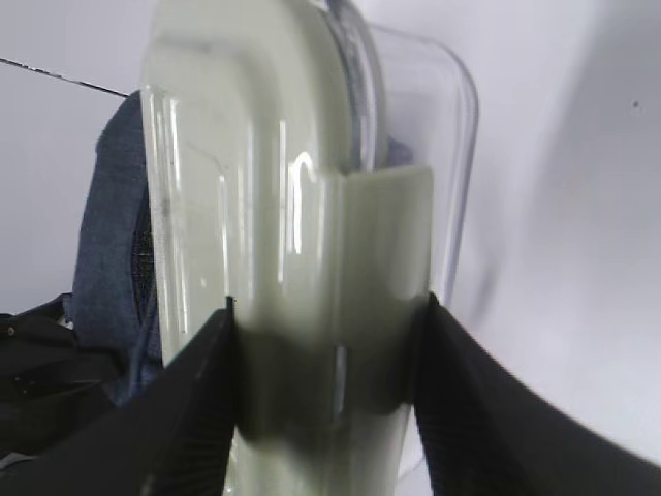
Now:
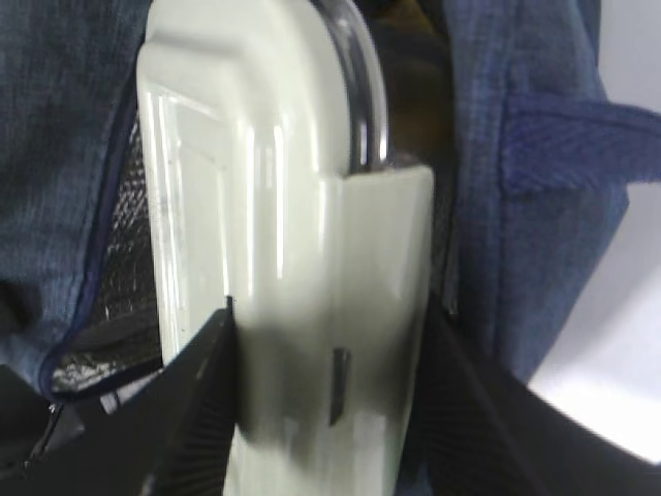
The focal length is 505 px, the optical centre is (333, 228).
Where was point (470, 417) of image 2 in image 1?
on the gripper
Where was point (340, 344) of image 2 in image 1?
moved
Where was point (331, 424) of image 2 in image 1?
moved
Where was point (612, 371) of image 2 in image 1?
hidden
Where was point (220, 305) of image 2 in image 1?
moved
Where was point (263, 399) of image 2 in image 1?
moved
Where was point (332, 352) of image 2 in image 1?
moved
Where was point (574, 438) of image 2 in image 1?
on the gripper
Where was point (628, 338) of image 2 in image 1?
hidden
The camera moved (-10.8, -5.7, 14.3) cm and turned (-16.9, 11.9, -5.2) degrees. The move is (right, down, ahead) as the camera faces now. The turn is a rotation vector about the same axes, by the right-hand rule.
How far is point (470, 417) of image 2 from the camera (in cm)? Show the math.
In image 1: it moves with the camera, so can't triangulate
Estimated depth ≈ 7.7 cm
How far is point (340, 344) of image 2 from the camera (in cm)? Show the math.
In image 1: it moved, so can't triangulate
Estimated depth ≈ 9.3 cm
